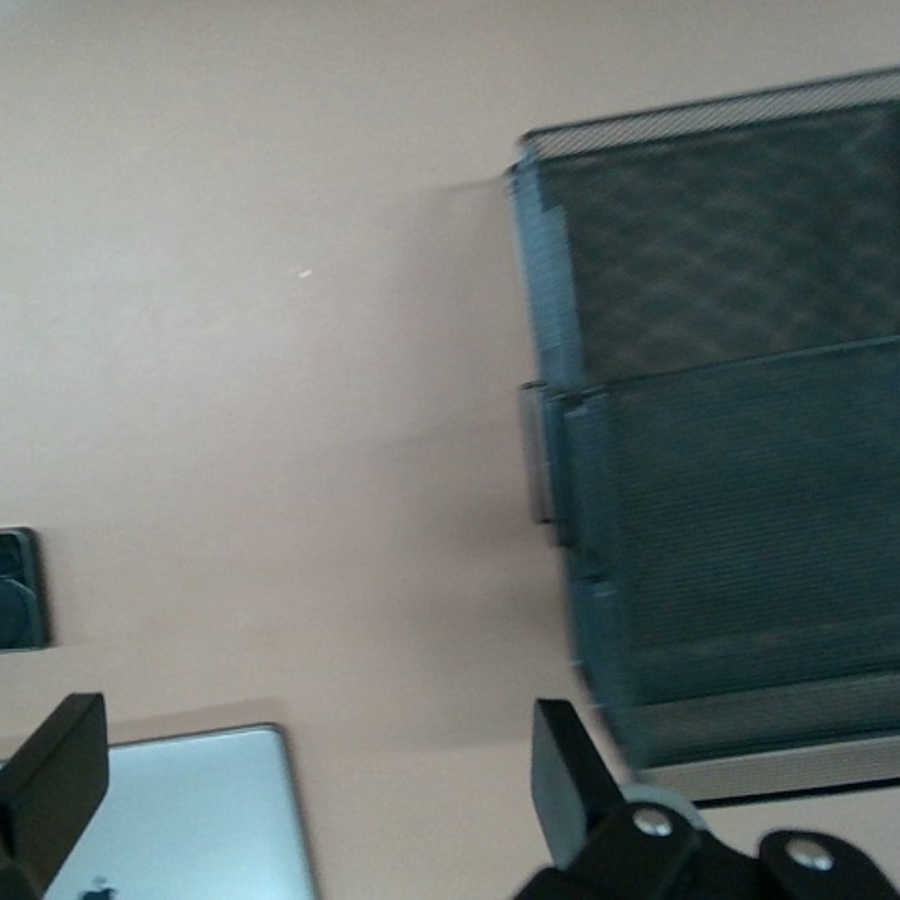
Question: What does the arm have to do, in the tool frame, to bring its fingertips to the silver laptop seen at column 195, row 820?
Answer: left by 0.110 metres, down by 0.234 metres, forward by 0.314 metres

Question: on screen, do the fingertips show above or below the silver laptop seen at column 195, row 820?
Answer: above

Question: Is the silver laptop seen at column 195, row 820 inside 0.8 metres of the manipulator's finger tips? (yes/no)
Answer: yes

